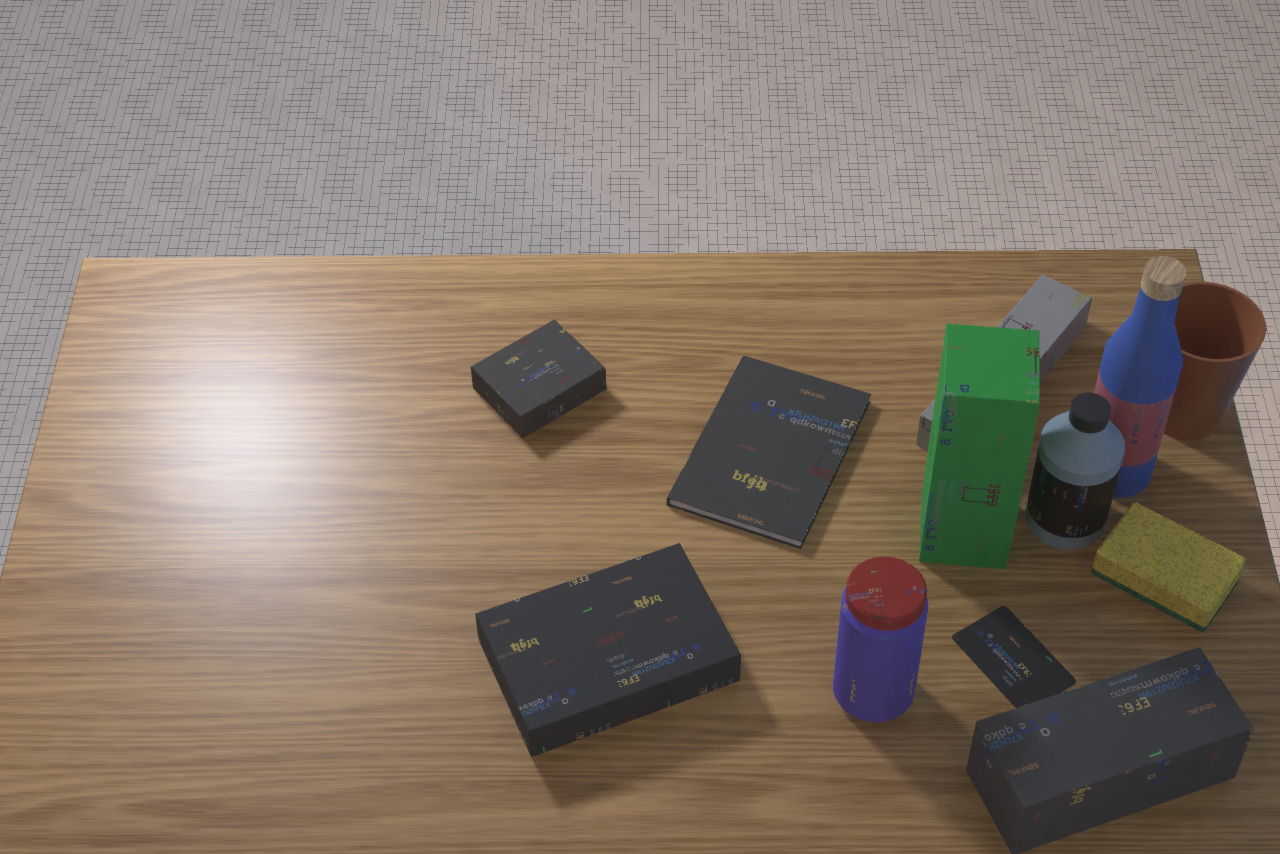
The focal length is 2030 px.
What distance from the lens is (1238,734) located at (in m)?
1.430

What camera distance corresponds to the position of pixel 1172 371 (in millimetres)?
1552

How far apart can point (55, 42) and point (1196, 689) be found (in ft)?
8.231

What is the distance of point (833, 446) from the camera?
5.520 ft

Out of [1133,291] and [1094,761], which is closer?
[1094,761]

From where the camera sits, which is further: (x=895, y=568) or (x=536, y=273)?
(x=536, y=273)

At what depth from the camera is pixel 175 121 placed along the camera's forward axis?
127.96 inches

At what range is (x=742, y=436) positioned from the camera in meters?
1.691

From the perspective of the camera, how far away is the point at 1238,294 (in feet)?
5.411

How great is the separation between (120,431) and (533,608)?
1.374 ft

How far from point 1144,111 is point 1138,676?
1.947 meters

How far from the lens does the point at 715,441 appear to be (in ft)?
5.538

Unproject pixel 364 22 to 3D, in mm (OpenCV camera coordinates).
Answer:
(-462, -678, 3408)

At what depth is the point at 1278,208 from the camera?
10.110ft

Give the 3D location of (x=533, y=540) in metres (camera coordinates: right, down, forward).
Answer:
(-0.086, 0.091, 1.636)

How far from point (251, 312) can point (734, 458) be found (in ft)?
1.514

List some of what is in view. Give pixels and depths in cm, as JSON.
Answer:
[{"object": "box", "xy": [538, 378], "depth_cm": 171.2}, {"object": "card", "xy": [1013, 658], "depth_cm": 155.4}]
